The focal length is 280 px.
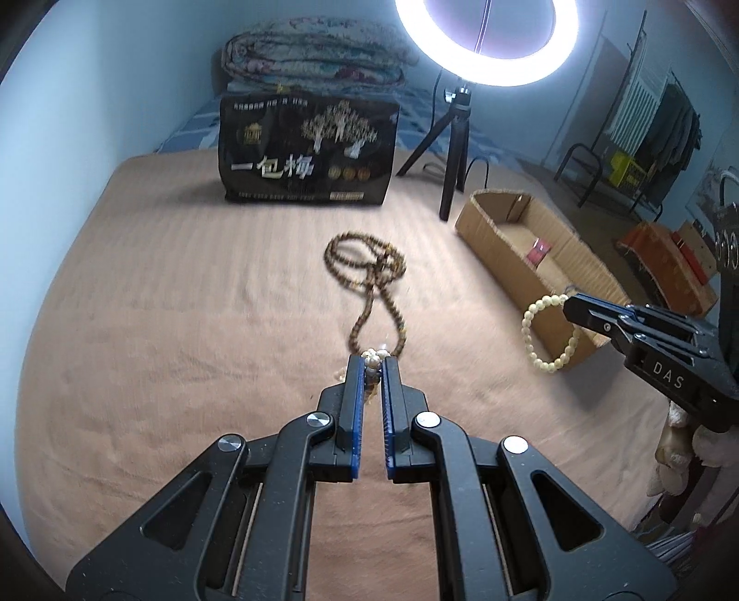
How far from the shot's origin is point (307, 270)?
30.6 cm

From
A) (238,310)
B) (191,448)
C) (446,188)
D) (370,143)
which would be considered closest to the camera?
(191,448)

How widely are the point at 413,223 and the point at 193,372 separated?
1.082 ft

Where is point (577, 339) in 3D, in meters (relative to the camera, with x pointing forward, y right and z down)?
(0.165, 0.150, 0.034)

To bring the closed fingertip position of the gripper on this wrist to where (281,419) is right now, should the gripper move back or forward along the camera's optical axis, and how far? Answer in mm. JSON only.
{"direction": "forward", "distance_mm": 75}

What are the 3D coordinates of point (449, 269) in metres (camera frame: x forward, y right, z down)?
(0.347, 0.099, -0.028)

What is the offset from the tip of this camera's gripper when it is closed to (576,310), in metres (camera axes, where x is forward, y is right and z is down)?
(0.023, 0.138, -0.022)

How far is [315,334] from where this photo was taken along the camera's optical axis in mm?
259

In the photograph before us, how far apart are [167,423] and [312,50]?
1.14 meters

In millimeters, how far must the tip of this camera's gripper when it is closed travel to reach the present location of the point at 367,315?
150

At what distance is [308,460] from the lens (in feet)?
0.20

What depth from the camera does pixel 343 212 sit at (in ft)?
1.25

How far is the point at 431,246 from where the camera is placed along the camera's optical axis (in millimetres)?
369

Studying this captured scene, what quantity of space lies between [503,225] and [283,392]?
0.41 metres

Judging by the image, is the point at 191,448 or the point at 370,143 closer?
the point at 191,448

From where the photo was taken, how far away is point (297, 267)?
30.5 centimetres

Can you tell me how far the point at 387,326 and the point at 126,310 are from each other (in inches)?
11.24

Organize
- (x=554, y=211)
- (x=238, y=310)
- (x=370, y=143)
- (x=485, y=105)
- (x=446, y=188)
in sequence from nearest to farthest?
(x=238, y=310), (x=370, y=143), (x=446, y=188), (x=554, y=211), (x=485, y=105)

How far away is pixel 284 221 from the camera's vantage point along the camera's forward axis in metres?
0.35

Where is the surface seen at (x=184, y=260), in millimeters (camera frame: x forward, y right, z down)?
(280, -216, -36)

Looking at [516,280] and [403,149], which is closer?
[516,280]

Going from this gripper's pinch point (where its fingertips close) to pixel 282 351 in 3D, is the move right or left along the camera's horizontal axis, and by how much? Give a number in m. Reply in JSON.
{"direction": "left", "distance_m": 0.078}

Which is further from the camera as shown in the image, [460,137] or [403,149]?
[403,149]

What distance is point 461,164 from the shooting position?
440 mm

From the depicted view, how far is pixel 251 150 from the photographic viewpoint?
0.32 metres

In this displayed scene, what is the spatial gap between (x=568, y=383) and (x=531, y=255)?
16.8cm

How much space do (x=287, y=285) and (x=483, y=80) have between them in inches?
14.67
